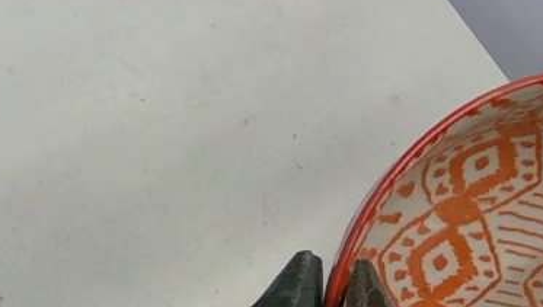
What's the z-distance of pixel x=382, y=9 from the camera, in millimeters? It's about 685 mm away.
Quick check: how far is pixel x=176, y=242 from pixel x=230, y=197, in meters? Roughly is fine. Around 0.06 m, point to point.
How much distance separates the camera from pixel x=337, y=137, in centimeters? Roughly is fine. Maybe 58 cm.
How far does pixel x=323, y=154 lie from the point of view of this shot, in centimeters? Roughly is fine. Approximately 57 cm.
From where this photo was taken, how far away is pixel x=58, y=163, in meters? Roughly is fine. 0.46 m.
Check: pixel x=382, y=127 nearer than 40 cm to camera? No
